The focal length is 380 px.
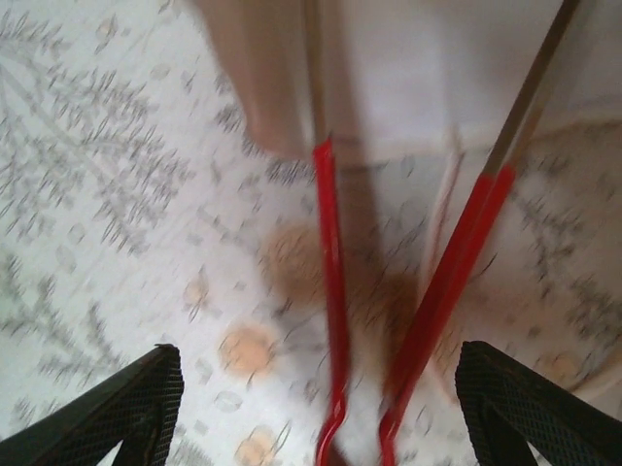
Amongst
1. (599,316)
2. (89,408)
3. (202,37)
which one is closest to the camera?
(89,408)

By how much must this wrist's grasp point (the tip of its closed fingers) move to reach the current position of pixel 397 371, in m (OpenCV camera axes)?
(0.027, 0.014, 0.034)

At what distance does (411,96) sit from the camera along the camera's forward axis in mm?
129

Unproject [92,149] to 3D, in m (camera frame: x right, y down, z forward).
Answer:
(-0.088, -0.035, 0.150)

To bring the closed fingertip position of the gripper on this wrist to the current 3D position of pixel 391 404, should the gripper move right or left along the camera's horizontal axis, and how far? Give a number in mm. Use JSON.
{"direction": "right", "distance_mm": 25}

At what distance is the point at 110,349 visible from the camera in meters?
0.148

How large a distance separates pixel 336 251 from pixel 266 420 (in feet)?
0.220

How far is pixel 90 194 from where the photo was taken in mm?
150

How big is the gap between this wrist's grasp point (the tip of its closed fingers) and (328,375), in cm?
4.2

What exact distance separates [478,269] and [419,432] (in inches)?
2.35

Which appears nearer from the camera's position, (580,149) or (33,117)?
(580,149)

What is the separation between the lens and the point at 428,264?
0.423 ft

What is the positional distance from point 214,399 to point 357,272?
0.236 ft

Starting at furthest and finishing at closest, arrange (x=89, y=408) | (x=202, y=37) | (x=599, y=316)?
(x=202, y=37), (x=599, y=316), (x=89, y=408)

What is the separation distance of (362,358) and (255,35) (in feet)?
0.404

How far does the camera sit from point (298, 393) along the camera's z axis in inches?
5.36

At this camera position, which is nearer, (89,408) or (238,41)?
(89,408)

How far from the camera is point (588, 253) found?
0.120m

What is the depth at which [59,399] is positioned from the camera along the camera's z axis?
152mm

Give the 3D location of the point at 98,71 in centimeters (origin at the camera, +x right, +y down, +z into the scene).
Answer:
(-8.5, -6.6, 14.9)

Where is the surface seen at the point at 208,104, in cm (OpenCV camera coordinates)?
(-3.9, -5.0, 14.2)

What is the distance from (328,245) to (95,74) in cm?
11.6

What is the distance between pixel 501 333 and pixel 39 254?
7.03 inches

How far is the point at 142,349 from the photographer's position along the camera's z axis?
14.6 centimetres

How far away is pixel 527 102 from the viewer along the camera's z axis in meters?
0.123

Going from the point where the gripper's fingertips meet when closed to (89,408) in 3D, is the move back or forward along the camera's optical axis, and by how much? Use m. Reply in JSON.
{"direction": "back", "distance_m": 0.033}
